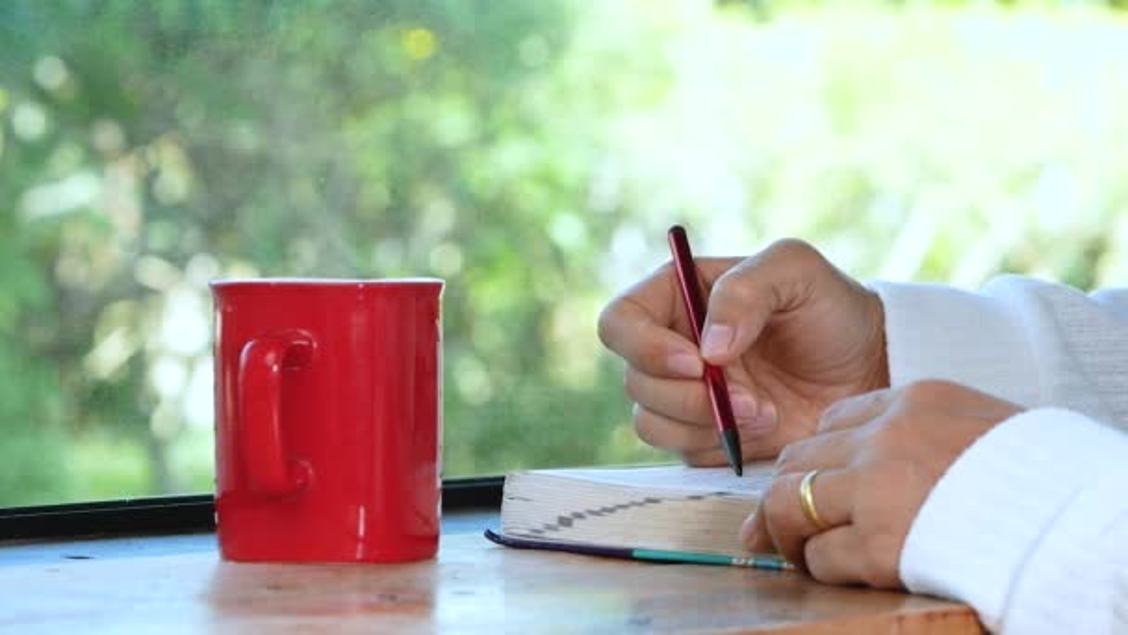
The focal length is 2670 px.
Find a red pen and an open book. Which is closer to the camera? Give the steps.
Red pen: pixel (696, 327), depth ≈ 114.4 cm
Open book: pixel (631, 507), depth ≈ 100.4 cm
Depths: 100.4 < 114.4
Closer to the camera: open book
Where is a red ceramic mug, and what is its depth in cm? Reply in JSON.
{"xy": [327, 420], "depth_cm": 97.6}
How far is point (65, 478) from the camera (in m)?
1.378
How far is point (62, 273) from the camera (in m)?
1.514
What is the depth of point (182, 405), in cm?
152.5
